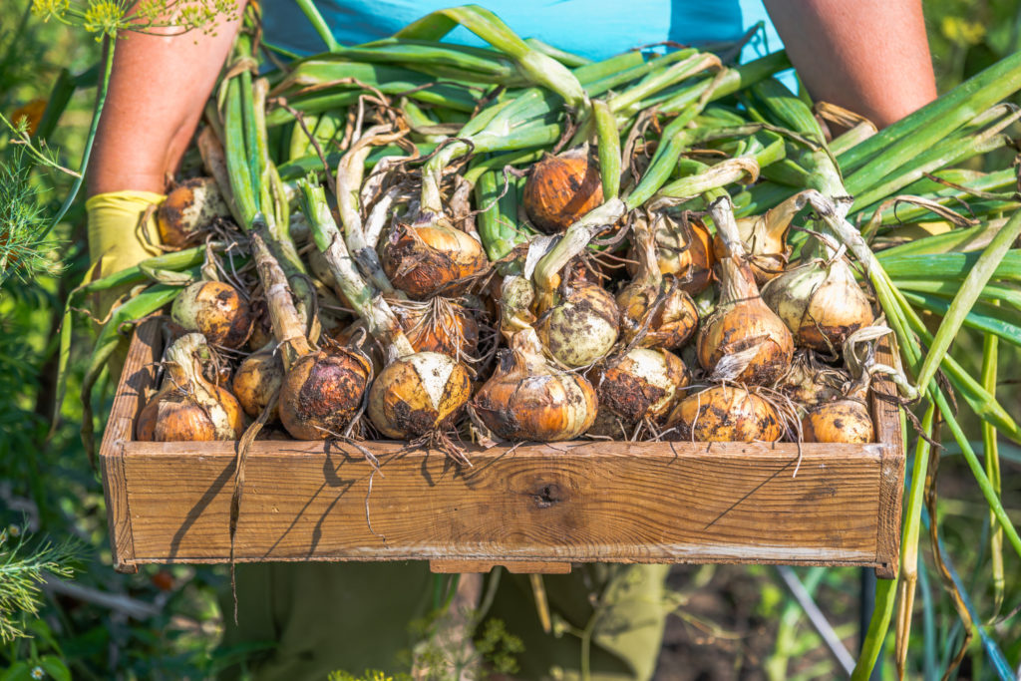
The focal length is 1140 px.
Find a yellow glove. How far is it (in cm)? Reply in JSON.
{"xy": [119, 238], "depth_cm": 82.8}
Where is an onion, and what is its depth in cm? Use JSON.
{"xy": [742, 318], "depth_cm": 70.3}
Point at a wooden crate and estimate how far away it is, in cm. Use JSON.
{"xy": [499, 500], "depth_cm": 69.1}
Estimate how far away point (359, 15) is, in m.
0.891
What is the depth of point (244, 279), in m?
0.798
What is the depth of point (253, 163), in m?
0.821
